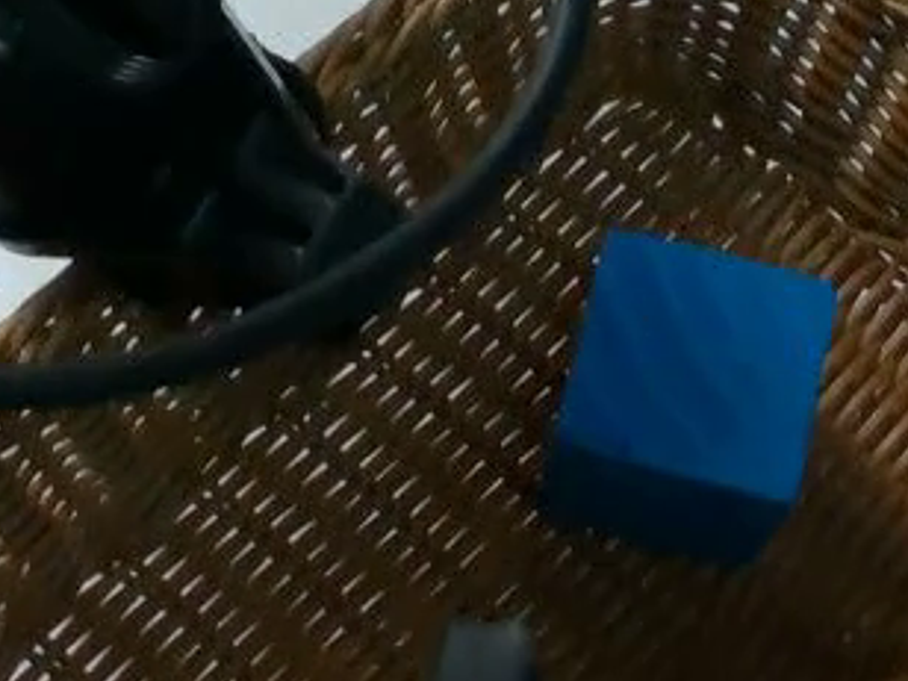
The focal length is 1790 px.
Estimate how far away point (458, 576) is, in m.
0.43
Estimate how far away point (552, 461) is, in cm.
39.0
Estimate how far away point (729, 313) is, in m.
0.39
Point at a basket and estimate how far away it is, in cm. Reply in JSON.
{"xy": [51, 670], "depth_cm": 41.2}
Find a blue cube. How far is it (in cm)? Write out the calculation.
Pixel: (694, 390)
Edges: (569, 372), (809, 432)
Apparent size = sqrt((809 - 569)^2 + (432 - 372)^2) = 247 px
Physical size: about 5.2 cm
Distance from the camera = focal length * physical size / apparent size = 1790 * 5.2 / 247 = 37.7 cm
